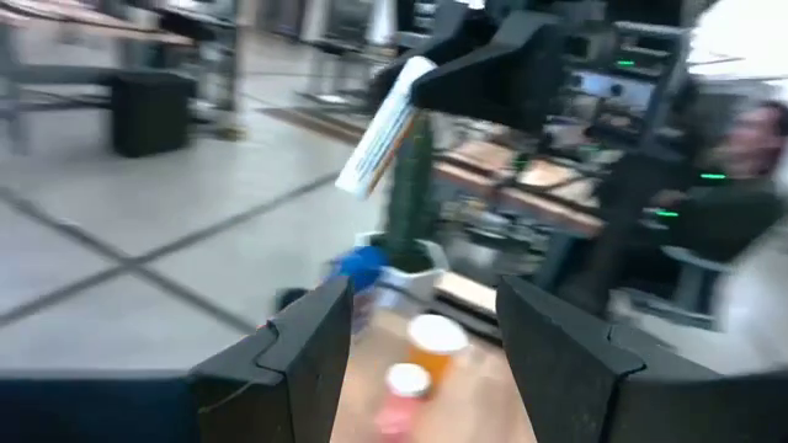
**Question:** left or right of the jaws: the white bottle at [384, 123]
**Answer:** Left.

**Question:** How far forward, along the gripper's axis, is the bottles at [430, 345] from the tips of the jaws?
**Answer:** 18.7 cm.

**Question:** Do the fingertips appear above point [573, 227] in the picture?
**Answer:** No.

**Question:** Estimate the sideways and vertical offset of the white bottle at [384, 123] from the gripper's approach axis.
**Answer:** 1.6 cm left, 3.6 cm up.

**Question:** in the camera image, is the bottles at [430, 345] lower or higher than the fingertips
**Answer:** Lower.

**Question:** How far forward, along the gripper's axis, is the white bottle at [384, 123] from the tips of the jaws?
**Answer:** 9.3 cm.

